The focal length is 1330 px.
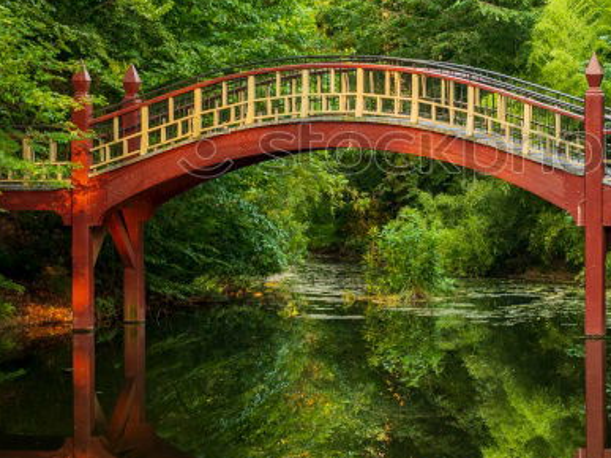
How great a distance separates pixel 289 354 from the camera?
1667 cm

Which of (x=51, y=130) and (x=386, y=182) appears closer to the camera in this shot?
(x=51, y=130)

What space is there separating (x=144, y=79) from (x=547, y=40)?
24.6ft

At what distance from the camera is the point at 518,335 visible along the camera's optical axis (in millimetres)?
17697

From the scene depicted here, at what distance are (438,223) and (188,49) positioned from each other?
8.20 meters

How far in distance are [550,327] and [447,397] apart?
572 centimetres

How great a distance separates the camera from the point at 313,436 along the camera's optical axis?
1141 centimetres

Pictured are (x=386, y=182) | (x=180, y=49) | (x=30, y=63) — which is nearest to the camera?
(x=30, y=63)

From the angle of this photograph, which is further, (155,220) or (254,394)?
(155,220)

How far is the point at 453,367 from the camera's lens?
1536cm

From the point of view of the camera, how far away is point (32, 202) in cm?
1783

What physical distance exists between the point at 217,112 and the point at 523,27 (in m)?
10.6

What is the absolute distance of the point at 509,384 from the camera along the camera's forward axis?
45.8 ft

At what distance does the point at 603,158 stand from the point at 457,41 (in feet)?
37.6

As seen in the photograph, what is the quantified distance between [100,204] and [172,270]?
4978 millimetres

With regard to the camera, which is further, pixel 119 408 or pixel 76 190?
pixel 76 190

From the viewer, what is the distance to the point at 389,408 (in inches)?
500

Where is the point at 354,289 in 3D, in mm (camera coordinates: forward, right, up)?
(25361, 940, -1149)

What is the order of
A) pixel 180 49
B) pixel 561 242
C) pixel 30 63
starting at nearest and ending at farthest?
pixel 30 63 < pixel 180 49 < pixel 561 242

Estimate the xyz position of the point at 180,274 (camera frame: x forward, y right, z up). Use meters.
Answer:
(22.67, -2.06, -0.74)

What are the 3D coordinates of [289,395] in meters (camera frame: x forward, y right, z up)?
(13.52, -0.15, -1.66)

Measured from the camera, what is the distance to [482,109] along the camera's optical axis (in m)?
15.6

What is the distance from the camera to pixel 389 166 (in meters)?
31.1
